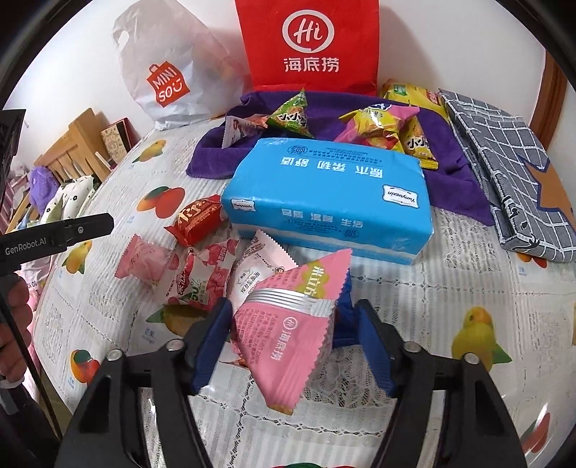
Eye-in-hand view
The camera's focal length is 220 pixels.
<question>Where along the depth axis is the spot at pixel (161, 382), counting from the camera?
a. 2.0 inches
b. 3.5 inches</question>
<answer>a</answer>
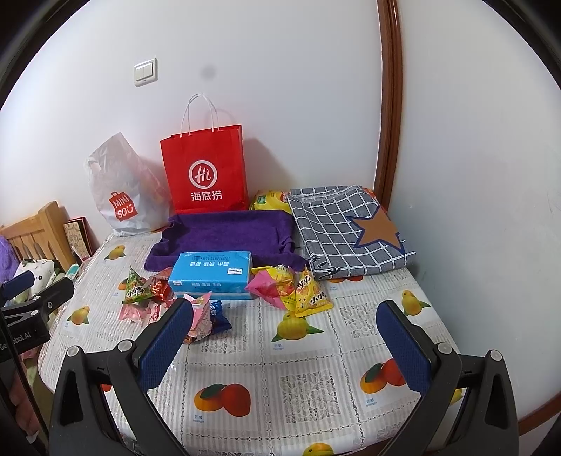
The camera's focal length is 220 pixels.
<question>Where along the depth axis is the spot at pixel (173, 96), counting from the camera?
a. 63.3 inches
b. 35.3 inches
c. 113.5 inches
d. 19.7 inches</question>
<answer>d</answer>
